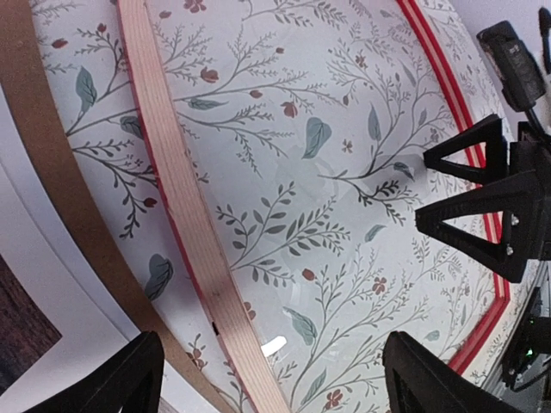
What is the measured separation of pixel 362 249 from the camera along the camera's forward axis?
0.635 ft

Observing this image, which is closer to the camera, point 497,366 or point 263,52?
point 263,52

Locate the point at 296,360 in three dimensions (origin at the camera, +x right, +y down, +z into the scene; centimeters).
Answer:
(1.4, 9.7, 16.1)

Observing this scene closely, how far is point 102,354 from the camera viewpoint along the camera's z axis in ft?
0.36

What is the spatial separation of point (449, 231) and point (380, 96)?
12.9 cm

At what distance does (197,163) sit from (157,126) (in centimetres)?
3.3

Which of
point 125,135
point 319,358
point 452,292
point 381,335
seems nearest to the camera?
point 125,135

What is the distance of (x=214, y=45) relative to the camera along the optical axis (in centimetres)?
16.6

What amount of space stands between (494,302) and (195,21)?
42.7cm

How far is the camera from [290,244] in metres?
0.17

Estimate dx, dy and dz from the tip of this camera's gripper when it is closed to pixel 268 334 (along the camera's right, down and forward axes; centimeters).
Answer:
(-0.3, 2.3, 6.2)

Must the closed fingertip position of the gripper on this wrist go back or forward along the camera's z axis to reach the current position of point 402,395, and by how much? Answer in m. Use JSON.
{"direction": "back", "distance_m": 0.017}

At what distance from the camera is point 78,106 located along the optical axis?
0.13 m

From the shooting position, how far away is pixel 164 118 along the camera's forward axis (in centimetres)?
12.8

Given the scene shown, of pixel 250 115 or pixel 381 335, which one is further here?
pixel 381 335

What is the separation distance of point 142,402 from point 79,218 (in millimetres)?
87

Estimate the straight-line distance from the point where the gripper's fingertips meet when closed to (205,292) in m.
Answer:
0.05

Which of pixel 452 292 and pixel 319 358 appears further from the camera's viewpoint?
pixel 452 292

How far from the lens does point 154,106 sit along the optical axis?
0.13 meters

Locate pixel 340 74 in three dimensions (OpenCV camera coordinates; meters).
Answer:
(0.052, -0.099, 0.209)

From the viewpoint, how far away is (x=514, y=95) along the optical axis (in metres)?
0.13

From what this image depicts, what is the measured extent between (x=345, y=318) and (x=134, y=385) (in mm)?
143

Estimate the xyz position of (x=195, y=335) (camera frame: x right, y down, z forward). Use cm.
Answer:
(-4.0, 6.9, 13.8)

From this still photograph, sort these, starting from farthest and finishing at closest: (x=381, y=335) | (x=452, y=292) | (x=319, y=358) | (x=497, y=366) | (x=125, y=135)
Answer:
1. (x=497, y=366)
2. (x=452, y=292)
3. (x=381, y=335)
4. (x=319, y=358)
5. (x=125, y=135)

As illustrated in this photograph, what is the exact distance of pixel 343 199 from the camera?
0.19 meters

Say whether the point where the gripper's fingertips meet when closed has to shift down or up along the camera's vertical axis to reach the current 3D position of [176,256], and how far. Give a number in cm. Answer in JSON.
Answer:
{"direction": "up", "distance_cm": 2.4}

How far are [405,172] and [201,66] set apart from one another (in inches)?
6.93
